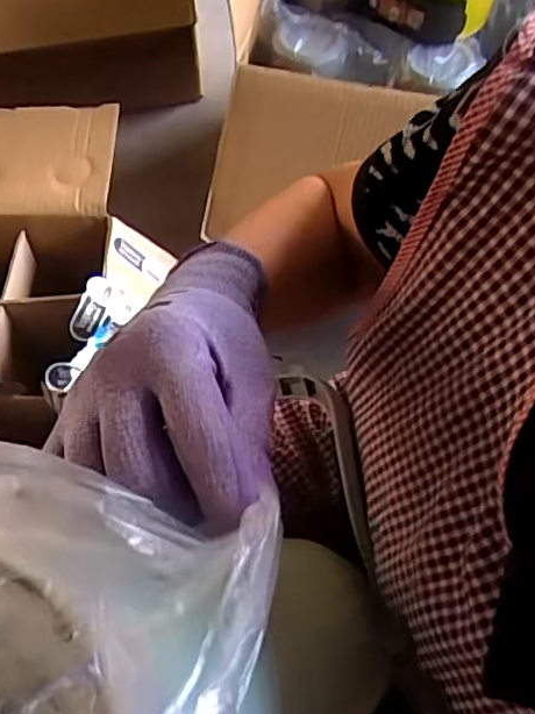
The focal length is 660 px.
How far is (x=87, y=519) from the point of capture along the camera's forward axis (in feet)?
0.723

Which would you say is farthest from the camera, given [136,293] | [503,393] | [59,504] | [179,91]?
[179,91]

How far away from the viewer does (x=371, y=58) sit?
823 mm

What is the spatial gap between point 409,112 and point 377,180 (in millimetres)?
452

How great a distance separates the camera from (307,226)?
0.427 metres

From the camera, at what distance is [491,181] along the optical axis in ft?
0.933

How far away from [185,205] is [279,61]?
20.15 inches

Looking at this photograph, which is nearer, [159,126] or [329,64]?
[329,64]

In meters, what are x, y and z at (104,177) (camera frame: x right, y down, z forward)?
(-0.195, -0.214, 0.774)

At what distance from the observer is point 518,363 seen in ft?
0.929

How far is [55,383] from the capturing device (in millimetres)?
651

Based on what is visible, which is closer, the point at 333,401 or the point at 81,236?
the point at 333,401

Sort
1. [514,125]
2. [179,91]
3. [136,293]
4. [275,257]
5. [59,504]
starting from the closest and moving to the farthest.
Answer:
1. [59,504]
2. [514,125]
3. [275,257]
4. [136,293]
5. [179,91]

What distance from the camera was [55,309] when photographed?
0.739 meters

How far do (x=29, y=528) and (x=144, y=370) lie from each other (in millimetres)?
68

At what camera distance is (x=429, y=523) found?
32.2 cm

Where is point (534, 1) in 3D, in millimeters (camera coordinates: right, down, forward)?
(346, -463, 874)

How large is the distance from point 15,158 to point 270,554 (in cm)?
71.3

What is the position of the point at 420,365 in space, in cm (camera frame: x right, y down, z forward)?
(7.8, 0.4, 34.5)

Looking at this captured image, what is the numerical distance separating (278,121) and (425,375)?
55.4cm

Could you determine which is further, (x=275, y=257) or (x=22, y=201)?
(x=22, y=201)

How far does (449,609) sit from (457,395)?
96mm

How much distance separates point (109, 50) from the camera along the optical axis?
3.486 feet
